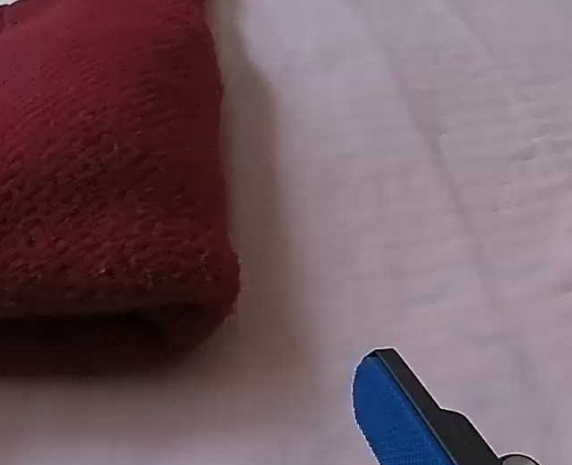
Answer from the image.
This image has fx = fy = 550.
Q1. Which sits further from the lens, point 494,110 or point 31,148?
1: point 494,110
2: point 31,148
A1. 1

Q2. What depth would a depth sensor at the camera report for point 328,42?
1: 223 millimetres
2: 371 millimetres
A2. 2

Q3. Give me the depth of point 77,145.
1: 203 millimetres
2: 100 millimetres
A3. 1

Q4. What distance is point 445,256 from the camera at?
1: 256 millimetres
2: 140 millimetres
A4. 1

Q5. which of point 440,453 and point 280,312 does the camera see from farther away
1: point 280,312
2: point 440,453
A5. 1

